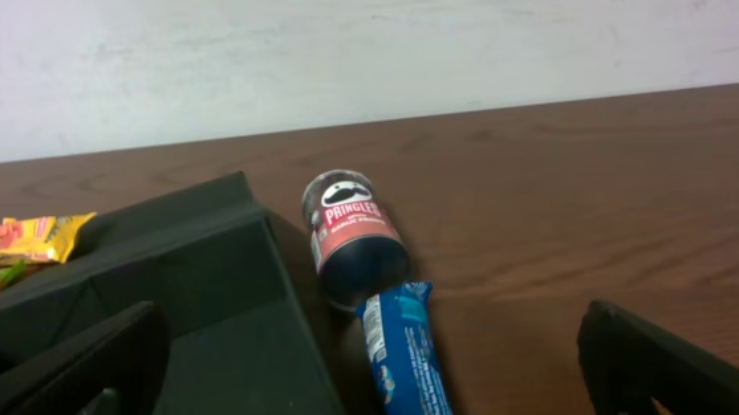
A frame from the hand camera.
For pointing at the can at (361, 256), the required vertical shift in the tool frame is down.
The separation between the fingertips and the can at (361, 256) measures 20cm.
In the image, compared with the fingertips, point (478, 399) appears lower.
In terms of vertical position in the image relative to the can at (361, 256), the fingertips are further down.
